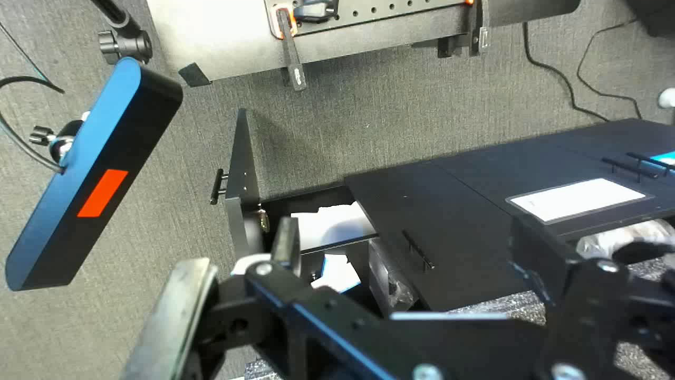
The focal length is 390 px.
<question>Ranking the spot at column 635, row 309 and the spot at column 149, row 172 by distance from the camera, which comes out farther? Return JSON.</question>
<answer>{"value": "spot at column 149, row 172"}</answer>
<question>Ranking the spot at column 467, row 92 and the spot at column 539, row 285 by distance from the camera, which comes out farther? Return JSON.</question>
<answer>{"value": "spot at column 467, row 92"}</answer>
<question>Ranking the spot at column 603, row 274 and the spot at column 639, row 45 by distance from the camera, which comes out farther? Return JSON.</question>
<answer>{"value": "spot at column 639, row 45"}</answer>
<question>What's the depth of the spot at column 204, row 178 in this frame? (Unit: centimetres) Return JSON.</question>
<answer>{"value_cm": 135}</answer>
<question>What distance is there between the spot at column 149, row 172 and the spot at column 635, row 309? (Unit: centimetres) Return JSON.</question>
<answer>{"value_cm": 140}</answer>
